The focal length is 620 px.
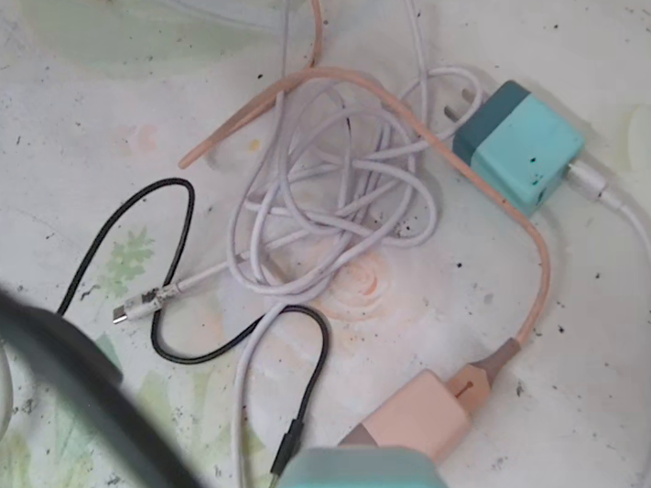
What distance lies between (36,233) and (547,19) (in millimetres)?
283

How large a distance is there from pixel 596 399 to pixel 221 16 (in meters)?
0.273

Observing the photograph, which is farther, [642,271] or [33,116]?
[33,116]

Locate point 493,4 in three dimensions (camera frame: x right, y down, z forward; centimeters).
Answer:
(9.1, -11.9, 33.2)

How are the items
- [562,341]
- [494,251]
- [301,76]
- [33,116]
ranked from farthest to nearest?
1. [33,116]
2. [301,76]
3. [494,251]
4. [562,341]

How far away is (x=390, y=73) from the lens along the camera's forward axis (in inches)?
12.82

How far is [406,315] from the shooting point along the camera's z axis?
0.894 feet

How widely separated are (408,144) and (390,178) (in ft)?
0.059

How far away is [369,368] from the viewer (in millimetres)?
266

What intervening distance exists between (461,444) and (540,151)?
0.122 m

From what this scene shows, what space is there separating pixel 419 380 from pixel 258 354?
0.280 feet

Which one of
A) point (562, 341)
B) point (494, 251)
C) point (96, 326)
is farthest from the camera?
point (96, 326)

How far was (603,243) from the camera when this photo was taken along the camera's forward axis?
0.886 ft

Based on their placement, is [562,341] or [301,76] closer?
[562,341]

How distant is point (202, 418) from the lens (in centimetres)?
27.0

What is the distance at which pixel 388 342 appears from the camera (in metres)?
0.269

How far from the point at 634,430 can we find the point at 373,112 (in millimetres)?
183

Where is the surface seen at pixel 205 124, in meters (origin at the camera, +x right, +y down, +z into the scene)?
(-0.061, -0.057, 0.332)

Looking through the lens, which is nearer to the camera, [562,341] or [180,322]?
[562,341]

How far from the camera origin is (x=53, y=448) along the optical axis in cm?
27.7

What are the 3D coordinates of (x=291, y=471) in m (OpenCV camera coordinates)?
(-0.004, 0.029, 0.082)

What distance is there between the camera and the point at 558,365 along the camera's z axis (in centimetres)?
25.2

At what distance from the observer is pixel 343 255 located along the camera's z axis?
0.285 metres
